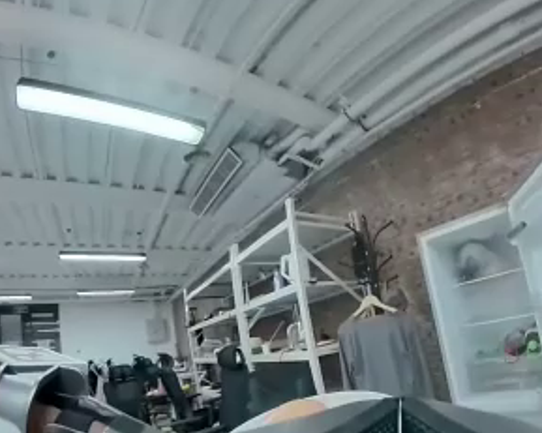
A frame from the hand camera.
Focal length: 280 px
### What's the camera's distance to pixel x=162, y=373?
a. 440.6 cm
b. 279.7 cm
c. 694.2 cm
b

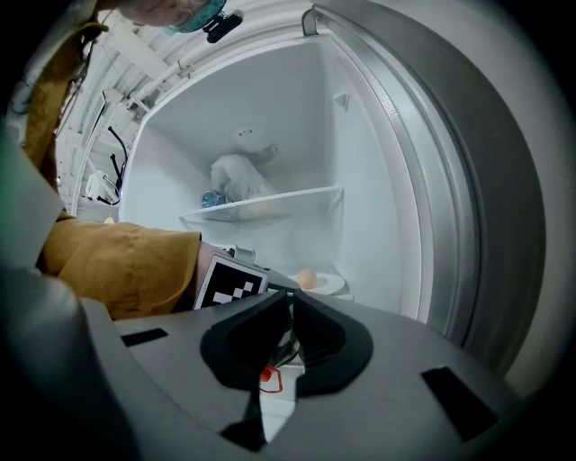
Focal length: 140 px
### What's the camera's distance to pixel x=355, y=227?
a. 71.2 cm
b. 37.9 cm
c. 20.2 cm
c

